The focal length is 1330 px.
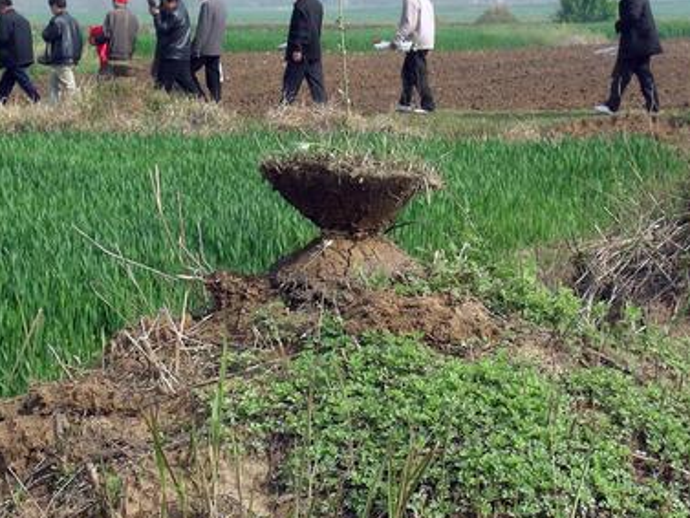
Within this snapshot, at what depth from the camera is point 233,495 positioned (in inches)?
131

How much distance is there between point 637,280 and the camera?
228 inches

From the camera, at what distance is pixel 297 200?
15.1 feet

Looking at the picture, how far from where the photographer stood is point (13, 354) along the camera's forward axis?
518cm

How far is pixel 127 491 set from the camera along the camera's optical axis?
10.9 feet

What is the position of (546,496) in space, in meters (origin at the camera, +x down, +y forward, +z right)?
(0.59, 3.29, 0.50)

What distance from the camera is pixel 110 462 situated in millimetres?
3431

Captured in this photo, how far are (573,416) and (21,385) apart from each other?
2.21 meters

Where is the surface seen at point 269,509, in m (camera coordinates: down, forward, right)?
(0.62, 3.31, -0.18)

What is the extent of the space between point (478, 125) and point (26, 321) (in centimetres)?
988

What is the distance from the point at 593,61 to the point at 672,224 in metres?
23.7

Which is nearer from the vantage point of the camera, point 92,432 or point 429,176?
point 92,432

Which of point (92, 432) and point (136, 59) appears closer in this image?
point (92, 432)

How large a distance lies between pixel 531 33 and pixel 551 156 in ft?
111

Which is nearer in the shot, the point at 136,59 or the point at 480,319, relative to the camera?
the point at 480,319

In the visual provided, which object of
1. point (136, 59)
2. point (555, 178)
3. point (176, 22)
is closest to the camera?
point (555, 178)

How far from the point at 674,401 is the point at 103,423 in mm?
1651

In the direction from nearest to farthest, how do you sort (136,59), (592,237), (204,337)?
1. (204,337)
2. (592,237)
3. (136,59)

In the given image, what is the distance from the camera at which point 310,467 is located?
3.35 meters

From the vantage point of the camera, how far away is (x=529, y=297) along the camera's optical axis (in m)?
4.38

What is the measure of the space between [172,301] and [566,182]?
4.29 meters

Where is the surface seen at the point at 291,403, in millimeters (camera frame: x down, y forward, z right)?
(389, 3597, -142)

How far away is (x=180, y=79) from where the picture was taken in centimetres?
1514
